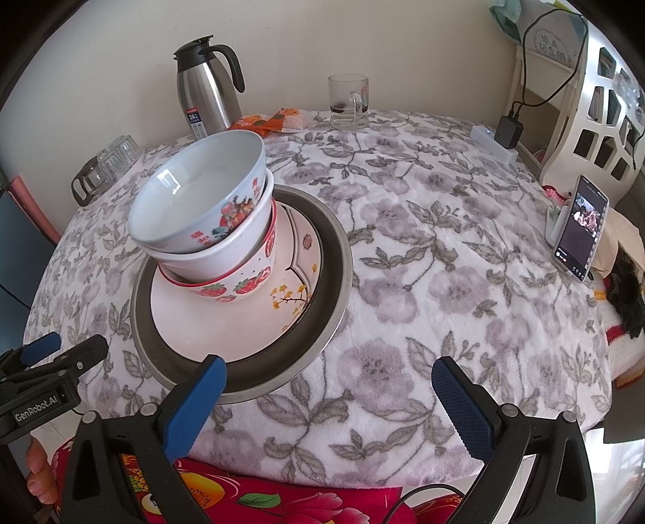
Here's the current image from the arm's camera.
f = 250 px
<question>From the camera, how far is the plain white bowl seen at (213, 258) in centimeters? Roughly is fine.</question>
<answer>Around 14 cm.</answer>
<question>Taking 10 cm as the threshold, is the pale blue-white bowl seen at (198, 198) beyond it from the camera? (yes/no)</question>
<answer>yes</answer>
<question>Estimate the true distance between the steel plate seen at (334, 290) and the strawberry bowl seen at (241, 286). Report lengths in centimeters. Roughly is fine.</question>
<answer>Looks like 7 cm.</answer>
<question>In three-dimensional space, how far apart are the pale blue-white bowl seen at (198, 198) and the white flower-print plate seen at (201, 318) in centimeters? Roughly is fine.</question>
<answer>Around 11 cm, point to point.</answer>
